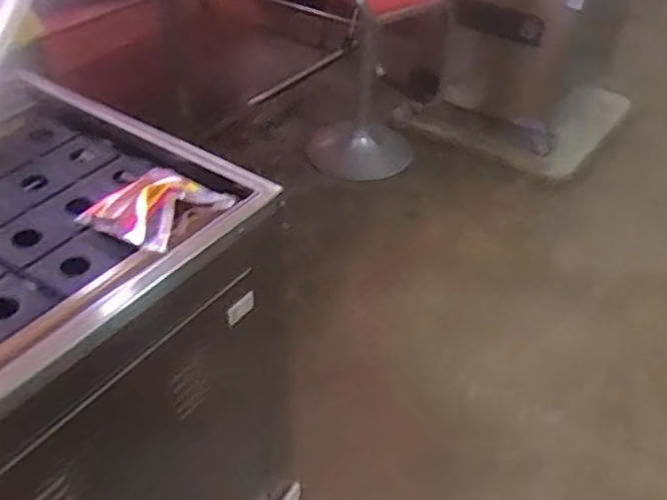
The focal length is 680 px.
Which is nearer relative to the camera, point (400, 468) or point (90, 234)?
point (90, 234)

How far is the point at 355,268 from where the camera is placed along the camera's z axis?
81.00 inches

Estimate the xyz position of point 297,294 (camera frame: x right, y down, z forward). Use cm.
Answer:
(-9.9, 12.5, 190.1)

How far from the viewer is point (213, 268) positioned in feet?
2.734

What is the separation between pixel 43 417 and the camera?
694mm

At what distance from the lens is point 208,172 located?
0.939m

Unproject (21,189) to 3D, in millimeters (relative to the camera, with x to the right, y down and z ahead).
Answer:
(-433, -84, 947)

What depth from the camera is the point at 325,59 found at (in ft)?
8.563

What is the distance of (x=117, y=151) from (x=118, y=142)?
0.013 metres

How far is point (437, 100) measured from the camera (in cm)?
255.7

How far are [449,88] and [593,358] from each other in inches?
44.91

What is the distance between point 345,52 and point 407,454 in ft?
5.240

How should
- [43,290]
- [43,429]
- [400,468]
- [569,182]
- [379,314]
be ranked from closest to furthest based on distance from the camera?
[43,429] → [43,290] → [400,468] → [379,314] → [569,182]

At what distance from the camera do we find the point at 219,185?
2.999 feet

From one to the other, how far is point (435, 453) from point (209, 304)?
964 millimetres

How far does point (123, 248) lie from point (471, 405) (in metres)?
1.148

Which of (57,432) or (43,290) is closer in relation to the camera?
(57,432)

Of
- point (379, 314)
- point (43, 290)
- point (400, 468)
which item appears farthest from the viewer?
point (379, 314)

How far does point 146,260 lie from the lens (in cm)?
80.6

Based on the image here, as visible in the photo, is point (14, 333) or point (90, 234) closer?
point (14, 333)

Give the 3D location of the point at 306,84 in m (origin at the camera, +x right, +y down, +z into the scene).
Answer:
(-0.102, -0.635, 2.620)

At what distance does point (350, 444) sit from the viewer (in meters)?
1.608

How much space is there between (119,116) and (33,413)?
1.606 feet
